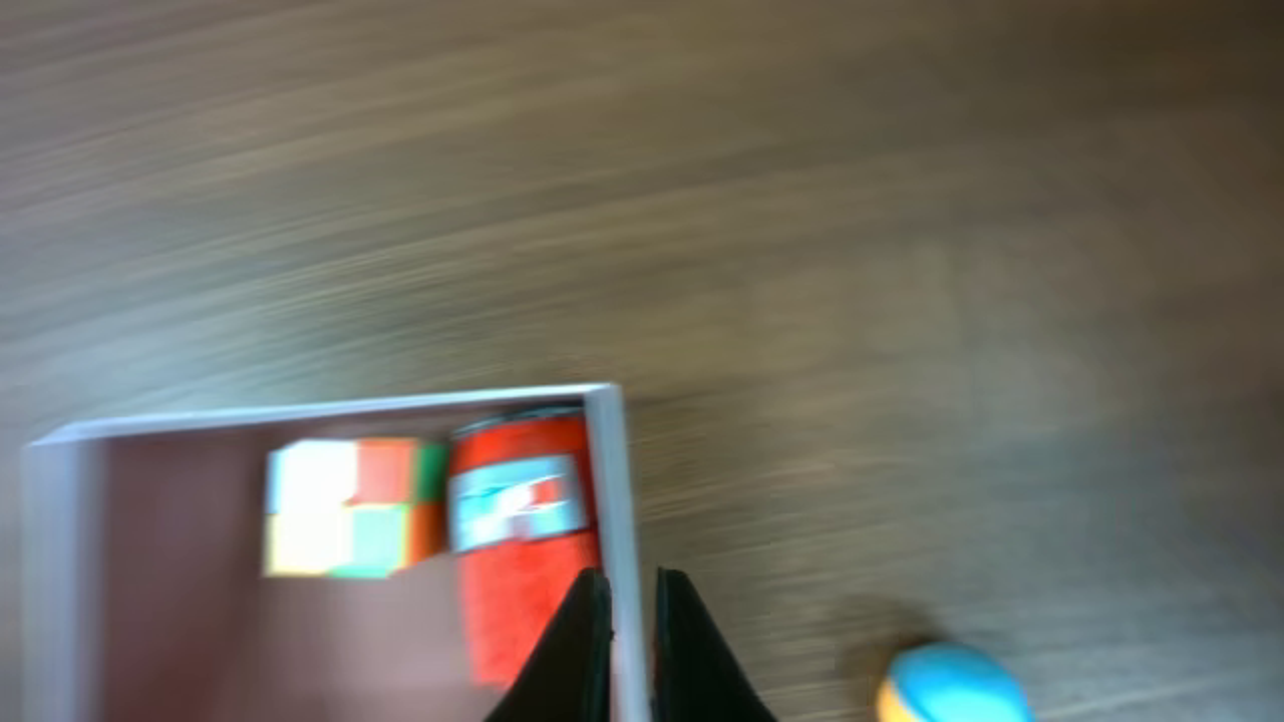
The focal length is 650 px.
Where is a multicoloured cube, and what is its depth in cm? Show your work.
Position in the image: (354, 488)
Opposite edges: (356, 440), (356, 576)
Size in the image = 576 - 440 = 136 px
Actual size ~ 5.1 cm
Distance = focal length * actual size / size in the image = 650 * 5.1 / 136 = 24.4 cm
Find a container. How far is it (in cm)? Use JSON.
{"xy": [364, 650], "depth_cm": 29.4}
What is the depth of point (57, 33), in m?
0.330
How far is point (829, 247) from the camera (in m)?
0.314
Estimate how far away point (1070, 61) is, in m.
0.323
